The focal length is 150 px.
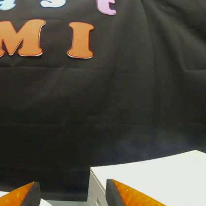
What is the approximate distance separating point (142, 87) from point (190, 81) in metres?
0.402

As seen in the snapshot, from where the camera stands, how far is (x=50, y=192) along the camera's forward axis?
101.8 centimetres

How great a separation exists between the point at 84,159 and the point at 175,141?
73.4 centimetres

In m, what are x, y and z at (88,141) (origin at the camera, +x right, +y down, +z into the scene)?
(-0.101, 0.311, 1.064)

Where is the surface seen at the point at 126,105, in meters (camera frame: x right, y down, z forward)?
(0.167, 0.018, 1.111)

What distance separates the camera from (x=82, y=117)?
1.049 meters

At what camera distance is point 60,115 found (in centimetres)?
101.5

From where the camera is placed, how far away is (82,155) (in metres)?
1.059

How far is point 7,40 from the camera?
2.943ft

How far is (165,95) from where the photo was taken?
1.124 meters

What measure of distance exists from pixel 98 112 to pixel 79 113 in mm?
136

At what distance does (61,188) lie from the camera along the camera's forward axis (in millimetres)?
1035

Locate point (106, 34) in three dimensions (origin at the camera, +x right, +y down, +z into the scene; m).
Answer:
(0.052, -0.594, 1.072)

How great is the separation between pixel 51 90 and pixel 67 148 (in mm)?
487

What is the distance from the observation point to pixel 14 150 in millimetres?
949

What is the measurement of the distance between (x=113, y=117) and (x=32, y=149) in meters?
0.646

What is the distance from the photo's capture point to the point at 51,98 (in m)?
0.997

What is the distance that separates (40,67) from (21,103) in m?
0.308
